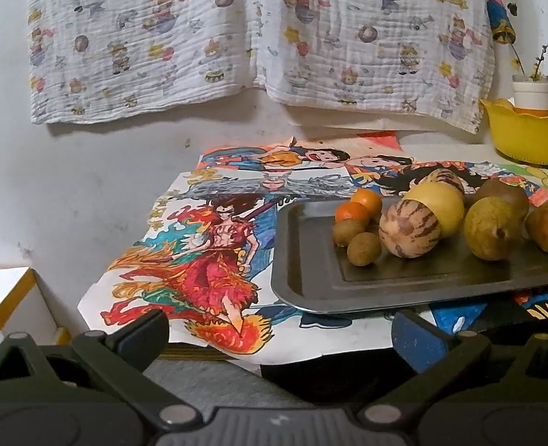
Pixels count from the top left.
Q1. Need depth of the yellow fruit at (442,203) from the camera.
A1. 28.4 centimetres.

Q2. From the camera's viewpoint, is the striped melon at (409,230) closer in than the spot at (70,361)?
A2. No.

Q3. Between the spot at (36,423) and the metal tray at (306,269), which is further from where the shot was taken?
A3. The metal tray at (306,269).

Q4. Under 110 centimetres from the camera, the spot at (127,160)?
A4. Yes.

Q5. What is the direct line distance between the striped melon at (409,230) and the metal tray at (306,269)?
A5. 8.9 centimetres.

